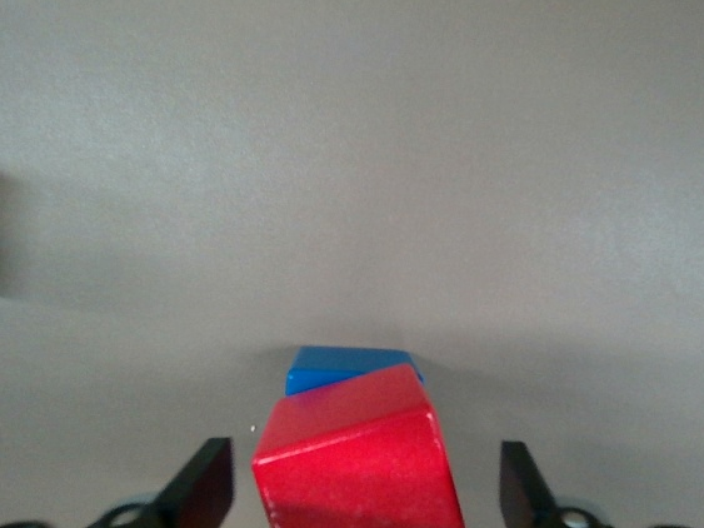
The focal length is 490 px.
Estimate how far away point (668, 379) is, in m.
0.236
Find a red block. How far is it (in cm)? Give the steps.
Location: (352, 468)
Edge pixels: (267, 514), (447, 463)
Span in pixels = √((447 - 267)² + (514 - 463)²) = 187 px
Actual span ≈ 4.8 cm
Depth = focal length × actual span / span in pixels = 490 × 4.8 / 187 = 12.6 cm
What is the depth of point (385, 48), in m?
0.214
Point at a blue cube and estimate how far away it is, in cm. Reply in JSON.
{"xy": [318, 365], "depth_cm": 18.0}
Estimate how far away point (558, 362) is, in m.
0.230
